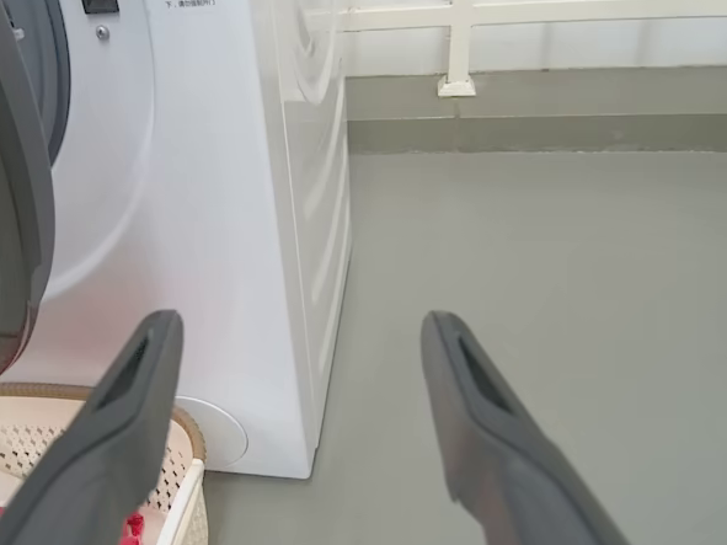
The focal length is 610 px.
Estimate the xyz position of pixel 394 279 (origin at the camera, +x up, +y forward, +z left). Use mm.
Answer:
(-11, 883, -41)

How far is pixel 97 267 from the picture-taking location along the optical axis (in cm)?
43.7

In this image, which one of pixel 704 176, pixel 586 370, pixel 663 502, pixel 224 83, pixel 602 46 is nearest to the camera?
pixel 224 83

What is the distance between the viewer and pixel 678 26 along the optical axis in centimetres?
131.3

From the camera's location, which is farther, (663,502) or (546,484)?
(663,502)

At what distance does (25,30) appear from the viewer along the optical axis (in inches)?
13.81

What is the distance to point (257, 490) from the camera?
23.14 inches

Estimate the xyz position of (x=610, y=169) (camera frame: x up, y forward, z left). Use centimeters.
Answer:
(18.3, 113.4, -43.2)

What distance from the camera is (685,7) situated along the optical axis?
1.192 m

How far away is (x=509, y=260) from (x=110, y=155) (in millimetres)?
644

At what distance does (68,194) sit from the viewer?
1.392ft

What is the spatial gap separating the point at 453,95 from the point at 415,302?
0.595 meters

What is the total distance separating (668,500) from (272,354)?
1.294 ft

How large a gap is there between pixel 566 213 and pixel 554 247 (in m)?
0.110

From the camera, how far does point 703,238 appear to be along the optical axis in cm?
94.5

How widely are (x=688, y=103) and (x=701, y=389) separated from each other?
692 mm

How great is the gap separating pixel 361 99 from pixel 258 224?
0.934m

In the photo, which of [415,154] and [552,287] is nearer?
[552,287]

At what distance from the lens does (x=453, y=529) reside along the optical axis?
1.833ft

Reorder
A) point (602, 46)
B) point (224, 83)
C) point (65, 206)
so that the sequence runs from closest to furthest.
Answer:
point (224, 83), point (65, 206), point (602, 46)

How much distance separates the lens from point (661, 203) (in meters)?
1.033

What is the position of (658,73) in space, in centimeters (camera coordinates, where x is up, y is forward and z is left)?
(41.2, 133.1, -60.4)

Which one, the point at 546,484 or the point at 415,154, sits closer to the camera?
the point at 546,484
